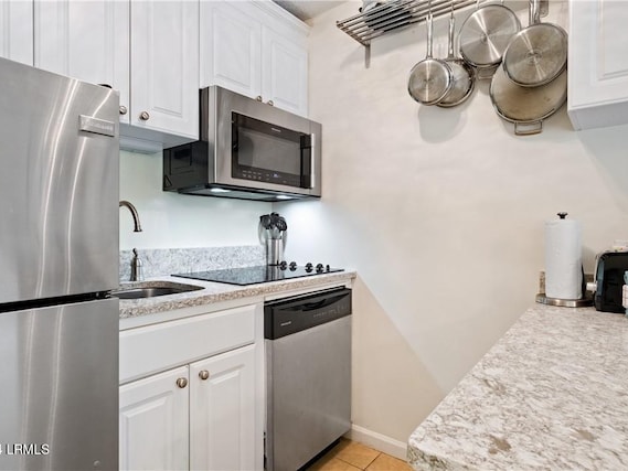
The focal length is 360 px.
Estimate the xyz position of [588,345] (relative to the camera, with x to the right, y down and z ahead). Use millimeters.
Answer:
(654, 262, 869)

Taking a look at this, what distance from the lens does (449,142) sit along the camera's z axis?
1.84 m

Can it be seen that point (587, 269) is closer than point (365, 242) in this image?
Yes

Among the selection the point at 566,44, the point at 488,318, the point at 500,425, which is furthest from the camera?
the point at 488,318

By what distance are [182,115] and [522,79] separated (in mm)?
1439

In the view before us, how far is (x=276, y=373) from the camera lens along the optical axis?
1.62 meters

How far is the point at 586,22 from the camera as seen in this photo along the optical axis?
3.89 feet

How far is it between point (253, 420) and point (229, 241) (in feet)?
3.54

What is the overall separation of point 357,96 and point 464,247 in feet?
3.52

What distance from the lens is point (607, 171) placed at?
4.76 ft

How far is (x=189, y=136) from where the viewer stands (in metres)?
1.66

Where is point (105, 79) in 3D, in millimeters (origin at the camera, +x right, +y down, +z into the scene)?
(-779, -581, 1361)

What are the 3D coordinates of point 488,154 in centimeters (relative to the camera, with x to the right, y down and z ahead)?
(83, -38, 173)

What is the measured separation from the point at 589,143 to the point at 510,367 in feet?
4.04

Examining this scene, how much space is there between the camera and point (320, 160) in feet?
7.54

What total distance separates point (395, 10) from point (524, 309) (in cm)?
157

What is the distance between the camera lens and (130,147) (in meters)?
1.76

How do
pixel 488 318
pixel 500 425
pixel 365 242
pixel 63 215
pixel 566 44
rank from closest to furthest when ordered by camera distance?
pixel 500 425 → pixel 63 215 → pixel 566 44 → pixel 488 318 → pixel 365 242

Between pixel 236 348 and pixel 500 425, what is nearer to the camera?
pixel 500 425

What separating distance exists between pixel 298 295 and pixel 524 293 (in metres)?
1.03

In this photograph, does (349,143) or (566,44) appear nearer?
(566,44)

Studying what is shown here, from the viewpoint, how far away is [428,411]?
6.23 feet

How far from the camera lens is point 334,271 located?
2.07 meters
